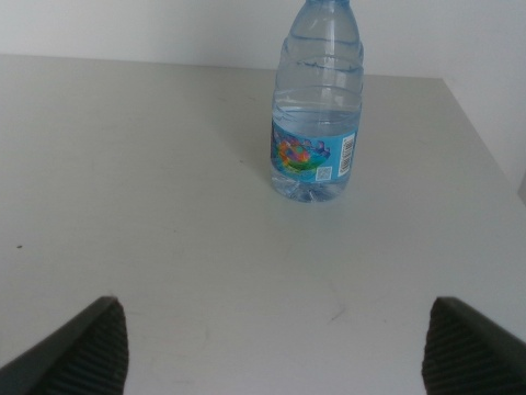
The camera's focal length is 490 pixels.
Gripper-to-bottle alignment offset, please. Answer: Right by 37 millimetres / up by 17 millimetres.
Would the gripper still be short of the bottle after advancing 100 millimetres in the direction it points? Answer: Yep.
